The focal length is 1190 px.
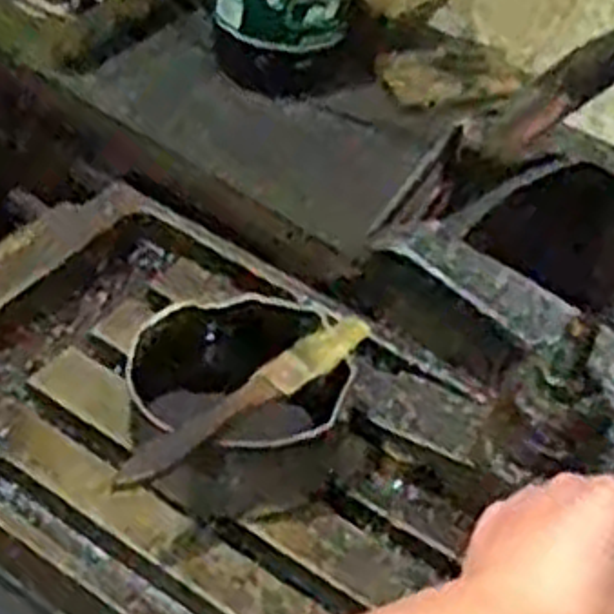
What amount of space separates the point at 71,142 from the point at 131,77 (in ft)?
0.434

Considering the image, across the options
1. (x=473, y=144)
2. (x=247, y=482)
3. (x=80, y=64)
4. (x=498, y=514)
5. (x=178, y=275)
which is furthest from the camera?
(x=80, y=64)

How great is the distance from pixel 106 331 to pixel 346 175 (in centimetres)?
106.4

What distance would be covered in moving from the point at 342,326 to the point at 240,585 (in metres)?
0.138

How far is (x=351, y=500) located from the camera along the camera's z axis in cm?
59.5

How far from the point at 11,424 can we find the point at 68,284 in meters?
0.122

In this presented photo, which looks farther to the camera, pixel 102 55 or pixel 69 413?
pixel 102 55

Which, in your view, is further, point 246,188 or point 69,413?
point 246,188

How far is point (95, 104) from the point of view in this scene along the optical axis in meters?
1.674

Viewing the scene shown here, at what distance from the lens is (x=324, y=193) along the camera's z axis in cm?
170.6

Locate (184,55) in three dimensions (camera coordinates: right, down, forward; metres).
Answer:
(-0.168, -0.342, 1.646)

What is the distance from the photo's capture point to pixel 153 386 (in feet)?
2.033

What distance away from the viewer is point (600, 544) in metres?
0.472

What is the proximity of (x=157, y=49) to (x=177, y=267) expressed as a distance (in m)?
0.971

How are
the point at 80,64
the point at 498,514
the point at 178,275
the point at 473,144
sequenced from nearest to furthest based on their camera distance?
the point at 498,514, the point at 178,275, the point at 473,144, the point at 80,64

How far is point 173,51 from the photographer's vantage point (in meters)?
1.650

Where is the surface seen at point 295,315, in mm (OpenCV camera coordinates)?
(-6, 4, 616)

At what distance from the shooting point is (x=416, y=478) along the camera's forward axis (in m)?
0.605

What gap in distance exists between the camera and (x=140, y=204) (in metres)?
0.735

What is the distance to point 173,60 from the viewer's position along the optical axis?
165.6 cm

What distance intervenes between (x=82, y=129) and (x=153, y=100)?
0.119 meters

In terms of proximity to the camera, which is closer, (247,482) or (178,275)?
(247,482)

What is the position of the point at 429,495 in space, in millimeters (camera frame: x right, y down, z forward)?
(62, 96, 603)
